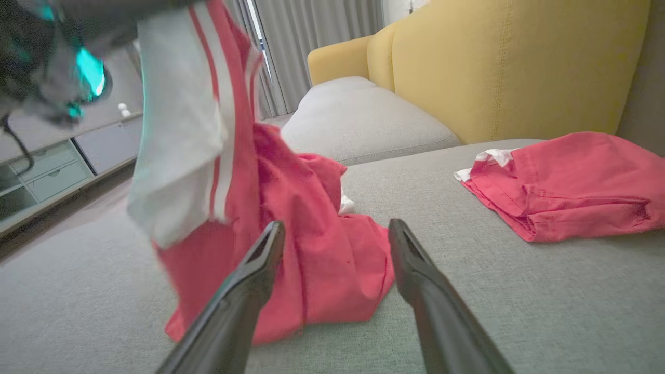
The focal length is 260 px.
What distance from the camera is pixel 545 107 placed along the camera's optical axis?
19.59 inches

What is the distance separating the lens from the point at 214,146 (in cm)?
15.5

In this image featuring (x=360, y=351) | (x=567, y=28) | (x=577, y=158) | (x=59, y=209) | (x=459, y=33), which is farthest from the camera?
(x=59, y=209)

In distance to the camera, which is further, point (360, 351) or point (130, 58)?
point (130, 58)

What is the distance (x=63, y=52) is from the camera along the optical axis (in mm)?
125

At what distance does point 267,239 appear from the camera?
0.096 m

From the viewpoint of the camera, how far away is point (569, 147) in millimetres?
248

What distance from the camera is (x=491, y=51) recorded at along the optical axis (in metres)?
0.489

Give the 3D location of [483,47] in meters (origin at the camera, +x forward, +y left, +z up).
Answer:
(0.504, -0.305, 0.325)

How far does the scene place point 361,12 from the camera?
9.807 feet

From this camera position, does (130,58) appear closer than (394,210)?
No

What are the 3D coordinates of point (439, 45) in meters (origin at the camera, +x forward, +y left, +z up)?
(0.714, -0.302, 0.459)

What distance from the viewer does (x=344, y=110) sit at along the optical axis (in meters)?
0.934

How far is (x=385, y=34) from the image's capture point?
152.3 cm

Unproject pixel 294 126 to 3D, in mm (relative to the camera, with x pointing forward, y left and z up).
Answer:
(910, 137, 289)

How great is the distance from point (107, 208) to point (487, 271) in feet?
7.343

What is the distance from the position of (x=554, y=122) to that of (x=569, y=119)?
3.1cm

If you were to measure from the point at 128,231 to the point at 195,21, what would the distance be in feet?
1.234

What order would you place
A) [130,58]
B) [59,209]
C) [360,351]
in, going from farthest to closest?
[130,58], [59,209], [360,351]

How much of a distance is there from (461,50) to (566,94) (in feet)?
0.784

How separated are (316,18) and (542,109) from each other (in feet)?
10.920

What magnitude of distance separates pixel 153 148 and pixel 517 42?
1.976ft

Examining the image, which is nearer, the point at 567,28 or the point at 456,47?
the point at 567,28
